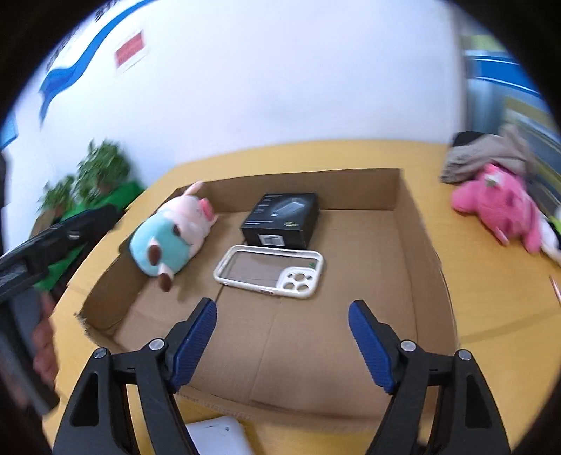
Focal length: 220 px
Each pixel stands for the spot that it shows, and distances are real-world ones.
direct distance the point at (x=198, y=210)–the point at (x=375, y=274) - 0.30 meters
the point at (x=238, y=315) camera depth - 0.26 meters
dist the point at (x=320, y=333) to the point at (x=342, y=214) - 0.22 meters
the point at (x=262, y=244) → the point at (x=238, y=315) length - 0.12 meters
the point at (x=342, y=214) depth - 0.37 meters
camera distance the point at (x=228, y=120) minus the point at (x=198, y=210) - 0.44 meters
